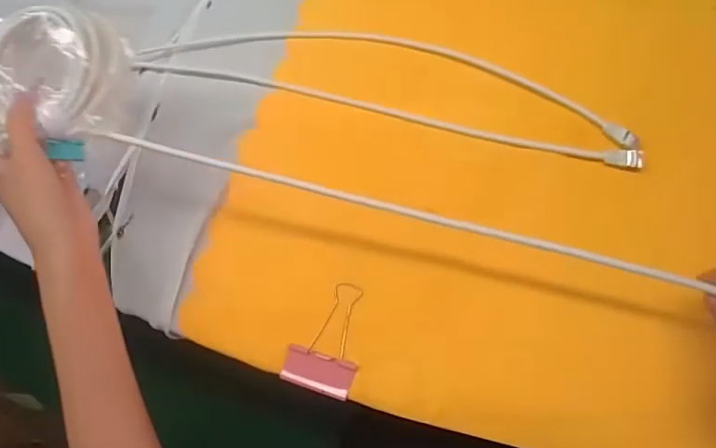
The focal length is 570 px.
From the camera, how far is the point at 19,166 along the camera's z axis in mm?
298

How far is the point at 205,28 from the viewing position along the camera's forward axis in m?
0.477

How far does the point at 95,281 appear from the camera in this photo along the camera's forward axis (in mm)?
321

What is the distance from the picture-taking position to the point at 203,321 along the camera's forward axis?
1.331ft

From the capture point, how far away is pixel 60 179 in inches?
12.44

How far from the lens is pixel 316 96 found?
44.1cm

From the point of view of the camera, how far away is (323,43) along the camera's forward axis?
454 mm

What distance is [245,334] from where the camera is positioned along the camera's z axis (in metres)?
0.398

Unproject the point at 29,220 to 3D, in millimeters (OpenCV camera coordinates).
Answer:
(-193, 1, 296)

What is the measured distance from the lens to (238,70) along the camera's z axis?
1.512 feet

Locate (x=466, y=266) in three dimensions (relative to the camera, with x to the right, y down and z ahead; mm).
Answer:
(70, 28, 362)
